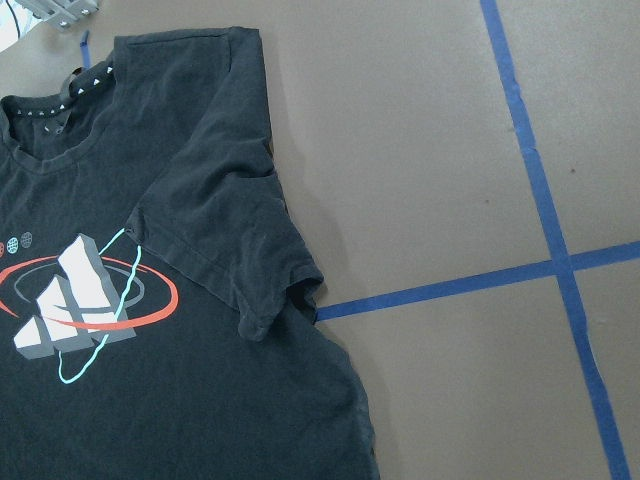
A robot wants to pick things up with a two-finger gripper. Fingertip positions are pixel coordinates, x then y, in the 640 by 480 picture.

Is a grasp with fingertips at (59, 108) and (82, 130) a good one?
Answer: No

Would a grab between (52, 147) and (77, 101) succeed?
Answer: No

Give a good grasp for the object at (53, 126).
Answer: [[46, 134], [85, 122]]

